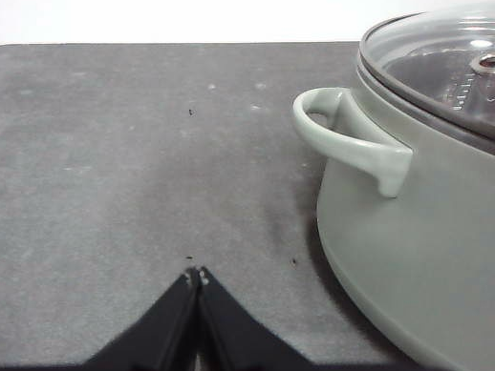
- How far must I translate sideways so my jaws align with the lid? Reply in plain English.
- The lateral move that lines the hand up with the lid is 16.7 cm to the right.
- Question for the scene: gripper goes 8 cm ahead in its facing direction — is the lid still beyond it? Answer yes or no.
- Yes.
